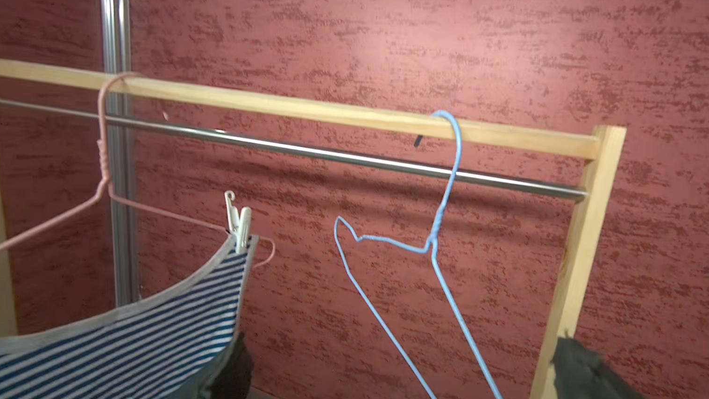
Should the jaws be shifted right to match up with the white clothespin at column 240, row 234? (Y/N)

N.

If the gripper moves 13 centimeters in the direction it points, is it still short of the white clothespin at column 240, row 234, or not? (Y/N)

Y.

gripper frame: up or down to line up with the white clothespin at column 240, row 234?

Down.

